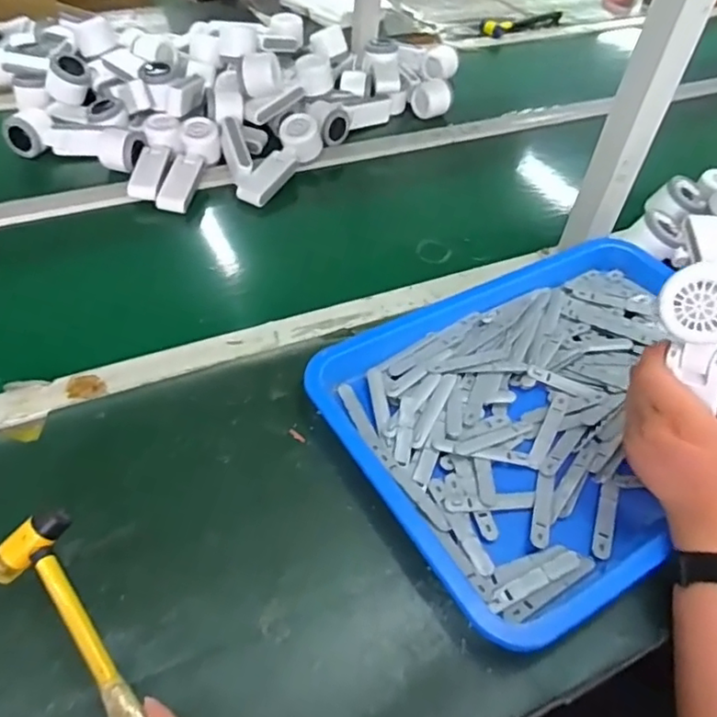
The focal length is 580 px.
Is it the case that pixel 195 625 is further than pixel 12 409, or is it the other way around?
pixel 12 409

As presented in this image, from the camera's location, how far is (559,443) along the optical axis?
575 mm

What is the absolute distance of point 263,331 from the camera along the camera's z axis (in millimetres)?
660

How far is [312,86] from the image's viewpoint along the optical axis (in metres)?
0.942

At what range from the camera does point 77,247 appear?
0.781 meters

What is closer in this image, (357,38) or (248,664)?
(248,664)

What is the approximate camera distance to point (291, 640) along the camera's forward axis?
1.472ft

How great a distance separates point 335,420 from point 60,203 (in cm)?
55.1

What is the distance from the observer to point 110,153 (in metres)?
0.839

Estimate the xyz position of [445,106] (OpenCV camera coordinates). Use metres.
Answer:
(0.150, -0.440, 1.037)

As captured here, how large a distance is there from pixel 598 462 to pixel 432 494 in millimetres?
166

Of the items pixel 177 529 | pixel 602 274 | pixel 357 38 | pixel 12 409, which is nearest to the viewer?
pixel 177 529

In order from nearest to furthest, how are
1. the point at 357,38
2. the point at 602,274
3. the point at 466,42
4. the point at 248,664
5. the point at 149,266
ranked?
1. the point at 248,664
2. the point at 602,274
3. the point at 149,266
4. the point at 357,38
5. the point at 466,42

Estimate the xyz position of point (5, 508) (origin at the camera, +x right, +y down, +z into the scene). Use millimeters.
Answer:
(-294, 125, 472)

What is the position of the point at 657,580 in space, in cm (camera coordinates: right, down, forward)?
(23.9, 17.8, 47.5)

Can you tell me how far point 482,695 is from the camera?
1.409ft

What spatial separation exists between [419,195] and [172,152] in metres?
0.530

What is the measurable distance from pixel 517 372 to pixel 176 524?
14.67 inches

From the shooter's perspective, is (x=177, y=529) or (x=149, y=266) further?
(x=149, y=266)

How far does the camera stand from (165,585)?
0.469m

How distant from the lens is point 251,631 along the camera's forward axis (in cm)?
45.1

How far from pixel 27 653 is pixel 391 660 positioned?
0.272m

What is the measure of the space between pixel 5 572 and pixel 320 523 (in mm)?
247
